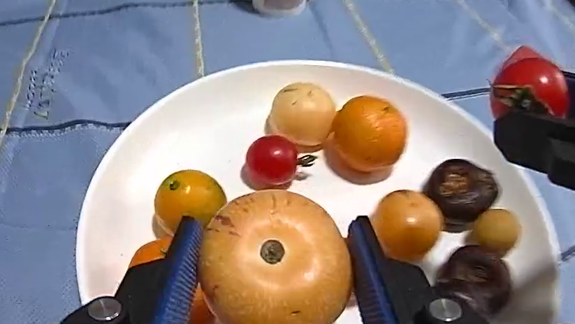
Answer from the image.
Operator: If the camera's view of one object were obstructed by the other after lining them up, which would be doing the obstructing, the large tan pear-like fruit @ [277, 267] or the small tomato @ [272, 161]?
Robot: the large tan pear-like fruit
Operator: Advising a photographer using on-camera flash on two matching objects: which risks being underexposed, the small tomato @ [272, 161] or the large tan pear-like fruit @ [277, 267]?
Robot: the small tomato
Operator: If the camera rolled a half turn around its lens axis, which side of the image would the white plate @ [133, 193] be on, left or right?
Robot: right
